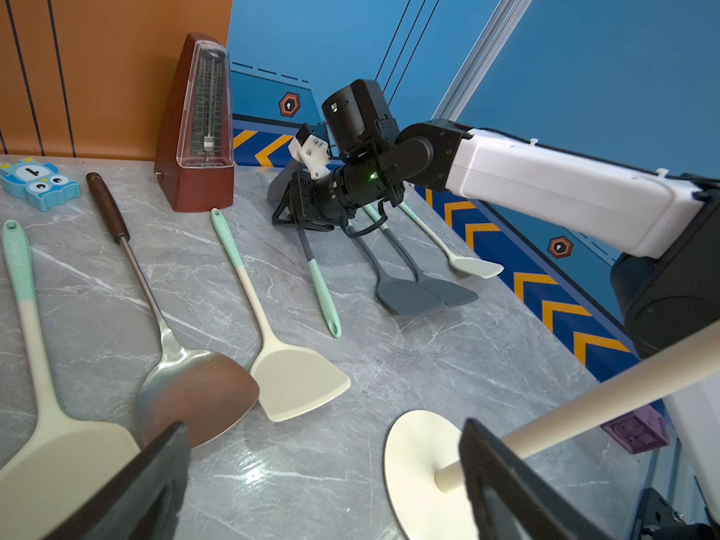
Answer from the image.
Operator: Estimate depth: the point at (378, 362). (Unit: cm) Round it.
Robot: Somewhere near 41 centimeters.
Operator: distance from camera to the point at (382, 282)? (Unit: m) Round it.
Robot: I'd say 0.52 meters.
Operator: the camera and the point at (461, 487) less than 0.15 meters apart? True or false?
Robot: False
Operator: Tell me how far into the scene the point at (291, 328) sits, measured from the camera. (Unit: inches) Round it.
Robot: That's 15 inches.
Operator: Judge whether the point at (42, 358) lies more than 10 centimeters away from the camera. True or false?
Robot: True
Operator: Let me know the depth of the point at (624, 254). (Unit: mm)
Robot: Looks like 331 millimeters.
